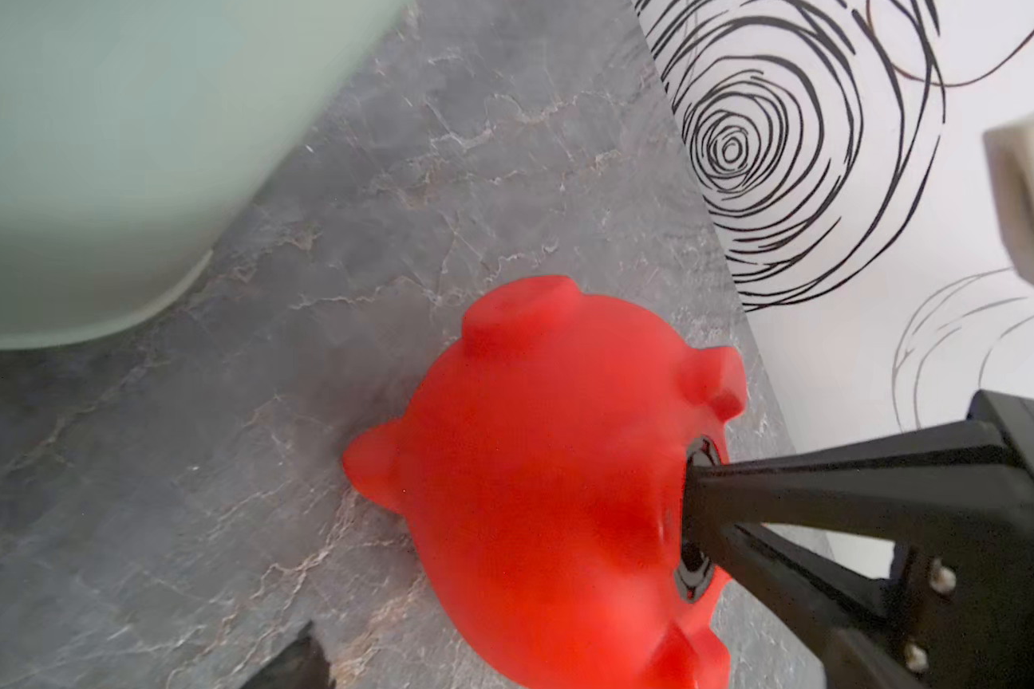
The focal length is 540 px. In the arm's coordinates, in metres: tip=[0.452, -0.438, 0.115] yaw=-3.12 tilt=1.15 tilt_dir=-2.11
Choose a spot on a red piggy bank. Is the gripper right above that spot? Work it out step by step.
Red piggy bank: pixel (528, 466)
Going straight down, the gripper lands at: (304, 632)
Offset right in the picture ≈ 0.009 m
Offset up in the picture ≈ 0.035 m
Picture right, in the arm's axes = (cos(yaw), sin(yaw)) = (cos(-3.12), sin(-3.12)) = (-1.000, -0.022)
Picture up, in the arm's axes = (-sin(yaw), cos(yaw)) = (0.022, -1.000)
Move = offset right × picture right + offset up × picture up = 0.009 × (-1.000, -0.022) + 0.035 × (0.022, -1.000) = (-0.008, -0.035) m
Goal = tip + move = (0.452, -0.438) + (-0.008, -0.035) = (0.444, -0.473) m
Distance to move = √((-0.008)² + (-0.035)²) = 0.036 m
Lined up (within 0.02 m)? 0.036 ≥ 0.02, so no
